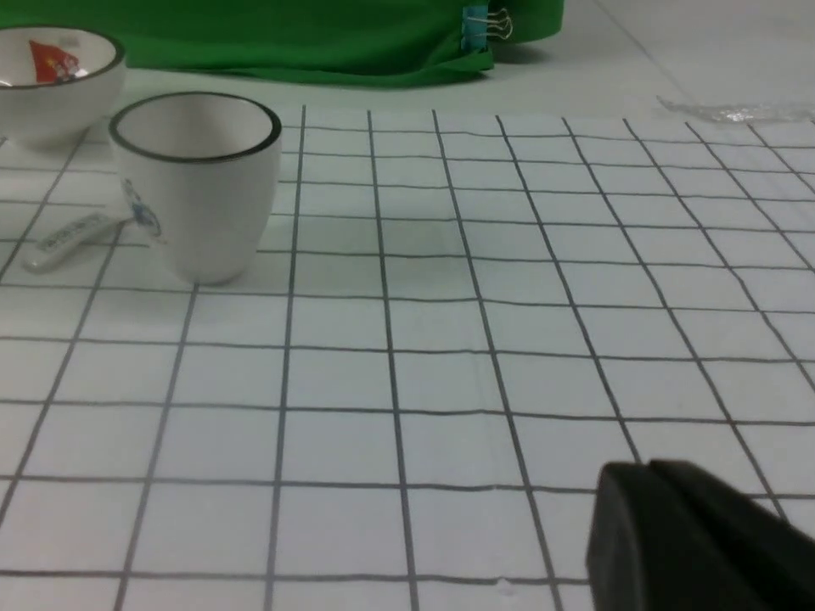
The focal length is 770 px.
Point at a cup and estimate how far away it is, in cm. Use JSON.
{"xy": [195, 138], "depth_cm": 39.6}
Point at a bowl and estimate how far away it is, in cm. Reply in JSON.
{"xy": [67, 62], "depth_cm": 52.3}
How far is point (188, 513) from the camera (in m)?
0.284
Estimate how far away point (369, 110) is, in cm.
58.7
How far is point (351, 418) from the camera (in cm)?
32.8
